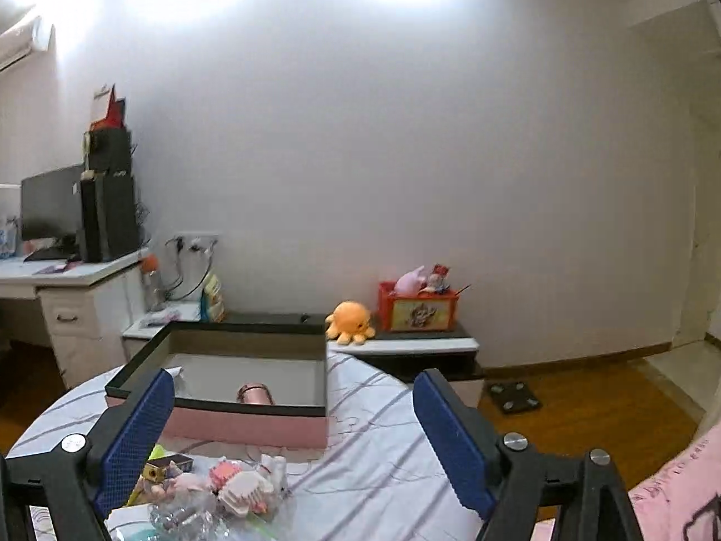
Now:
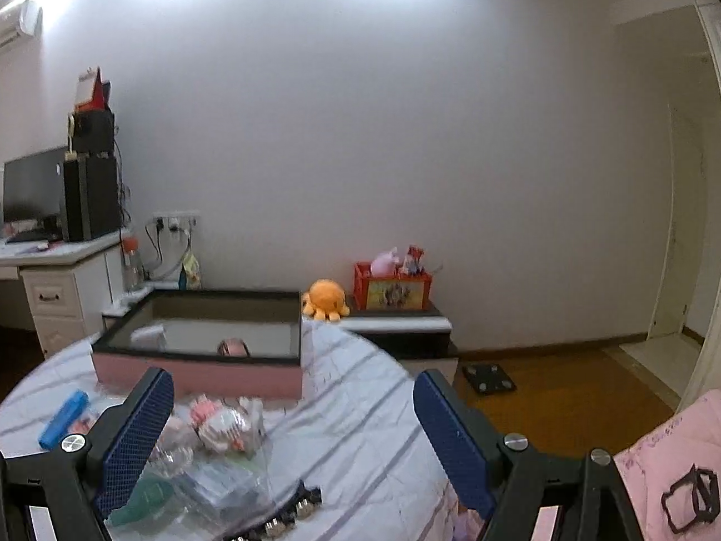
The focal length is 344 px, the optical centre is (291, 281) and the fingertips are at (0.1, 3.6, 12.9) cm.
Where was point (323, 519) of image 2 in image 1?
out of view
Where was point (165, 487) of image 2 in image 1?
out of view
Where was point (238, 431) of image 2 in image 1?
[260, 494]
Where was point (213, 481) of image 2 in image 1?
out of view
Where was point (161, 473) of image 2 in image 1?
[179, 540]
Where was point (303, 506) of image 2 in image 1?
out of view
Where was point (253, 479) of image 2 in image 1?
out of view
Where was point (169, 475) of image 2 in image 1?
out of view
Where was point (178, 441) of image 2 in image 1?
[196, 506]
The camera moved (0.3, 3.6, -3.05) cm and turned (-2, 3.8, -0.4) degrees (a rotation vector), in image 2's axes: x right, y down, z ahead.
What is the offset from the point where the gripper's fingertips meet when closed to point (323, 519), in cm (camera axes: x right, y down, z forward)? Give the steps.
In image 1: out of view, so can't triangulate
Depth by eye: about 22.4 cm
Right of the camera: about 2.6 cm
Down from the camera: about 18.9 cm
Offset = (right, down, depth) - fingertips = (2.6, 18.9, 22.4) - (0.1, 3.6, 12.9) = (2.5, 15.3, 9.5) cm
If I closed now, would that point be between the fingertips? no
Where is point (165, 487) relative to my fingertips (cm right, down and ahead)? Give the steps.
In image 1: out of view, so can't triangulate
Depth by eye: about 23.1 cm
Right of the camera: about -10.3 cm
Down from the camera: about 16.9 cm
Offset = (right, down, depth) - fingertips = (-10.3, 16.9, 23.1) - (0.1, 3.6, 12.9) = (-10.4, 13.3, 10.2) cm
If I closed now, would that point be between the fingertips? no
